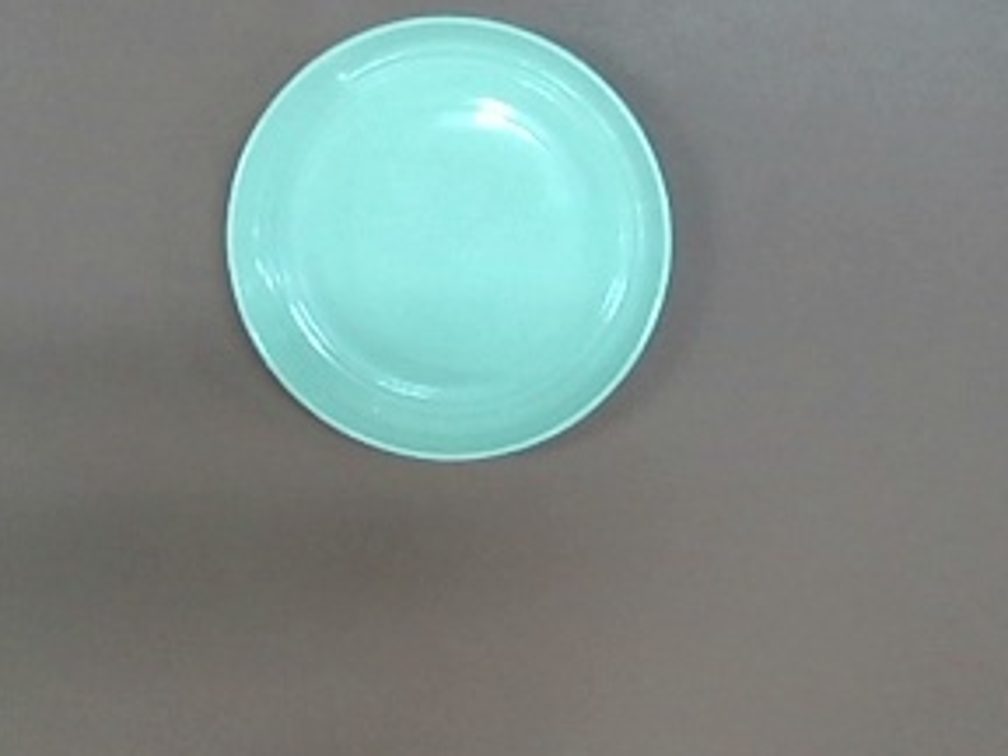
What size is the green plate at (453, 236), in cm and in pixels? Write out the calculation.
Physical size ≈ 19.9 cm
Edges: (225, 239), (670, 239)
Apparent size = 670 - 225 = 445 px
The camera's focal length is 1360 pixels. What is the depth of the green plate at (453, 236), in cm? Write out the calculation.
Depth = focal length × physical size / apparent size = 1360 × 19.9 / 445 = 60.8 cm
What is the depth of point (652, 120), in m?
0.618
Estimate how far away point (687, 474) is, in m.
0.642
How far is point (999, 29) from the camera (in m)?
0.607
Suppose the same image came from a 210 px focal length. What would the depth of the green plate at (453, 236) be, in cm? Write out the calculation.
Depth = focal length × physical size / apparent size = 210 × 19.9 / 445 = 9.4 cm
